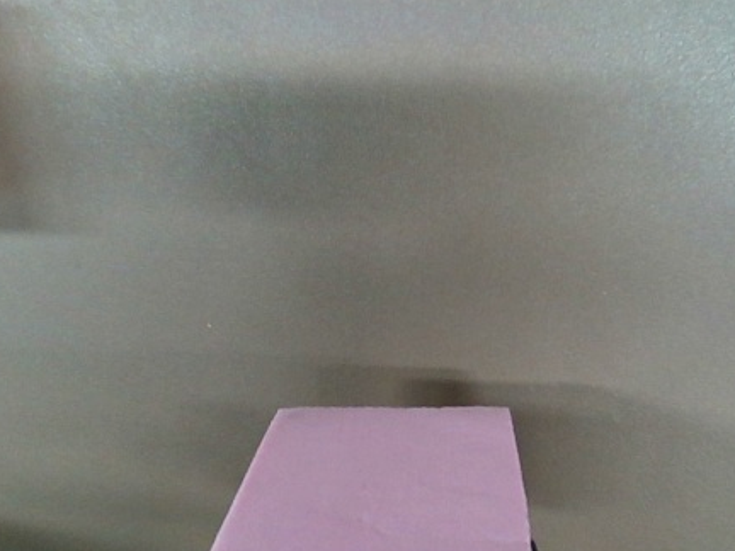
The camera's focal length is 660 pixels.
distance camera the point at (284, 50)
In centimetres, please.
It's 18.0 cm away.
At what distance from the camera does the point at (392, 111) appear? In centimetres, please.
17.6 cm.
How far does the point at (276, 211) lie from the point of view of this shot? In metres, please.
0.193 m, roughly.
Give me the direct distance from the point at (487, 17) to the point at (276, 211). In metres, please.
0.077 m
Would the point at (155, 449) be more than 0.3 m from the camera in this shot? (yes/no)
no
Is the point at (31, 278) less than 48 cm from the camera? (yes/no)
yes
